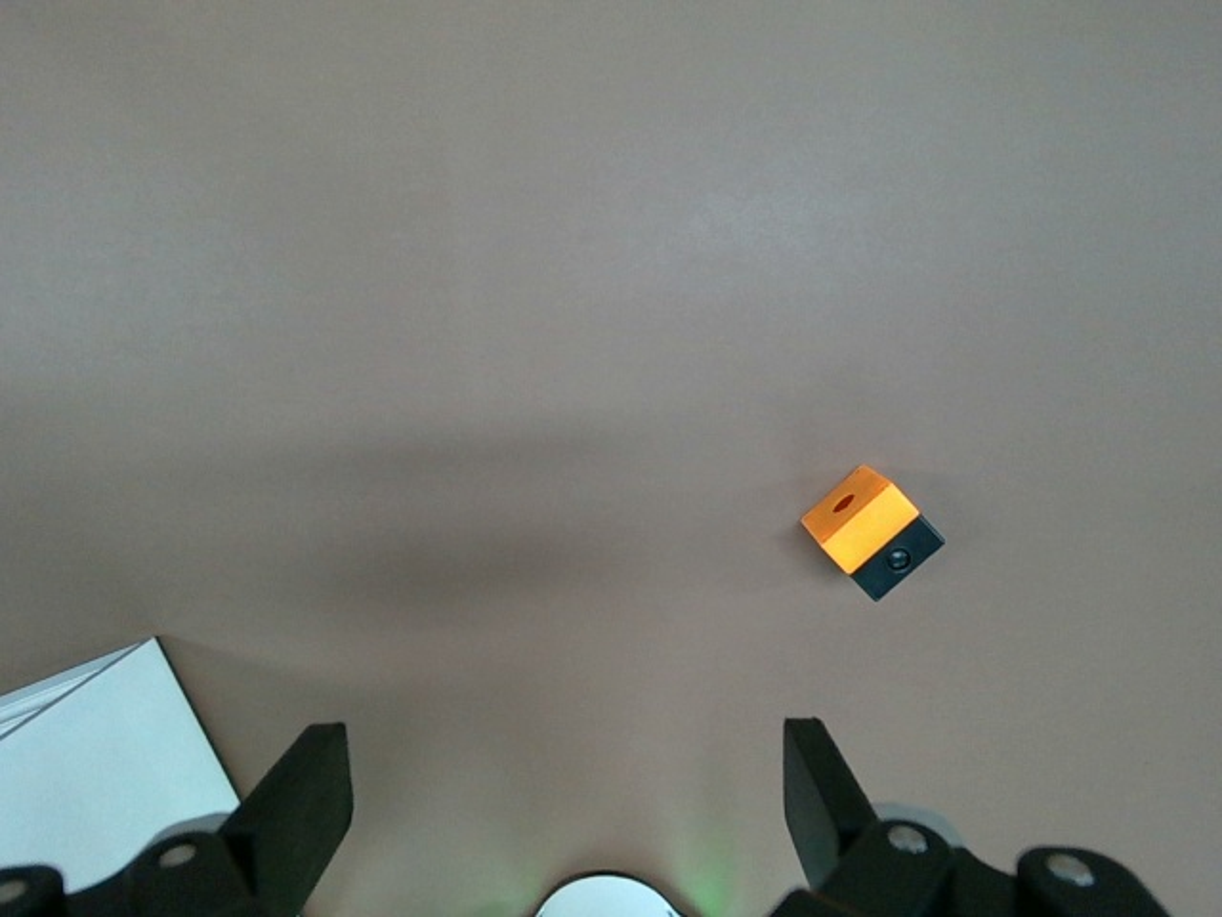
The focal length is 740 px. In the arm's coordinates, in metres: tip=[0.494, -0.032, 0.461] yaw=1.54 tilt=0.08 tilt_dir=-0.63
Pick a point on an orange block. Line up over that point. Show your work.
Orange block: pixel (867, 511)
Spot straight below the gripper: (623, 429)
Gap right in the image ≈ 0.185 m
Gap up in the image ≈ -0.051 m
Image right, in the arm's axes = (cos(yaw), sin(yaw)) = (cos(1.54), sin(1.54)) = (0.031, 1.000)
Image up, in the arm's axes = (-sin(yaw), cos(yaw)) = (-1.000, 0.031)
Move = gap right · image right + gap up · image up = 0.185 · (0.031, 1.000) + (-0.051) · (-1.000, 0.031) = (0.057, 0.183) m
Target = tip + move = (0.494, -0.032) + (0.057, 0.183) = (0.551, 0.151) m
Distance to move = √(0.057² + 0.183²) = 0.192 m
Lined up before moving (within 0.02 m)? 0.192 ≥ 0.02, so no
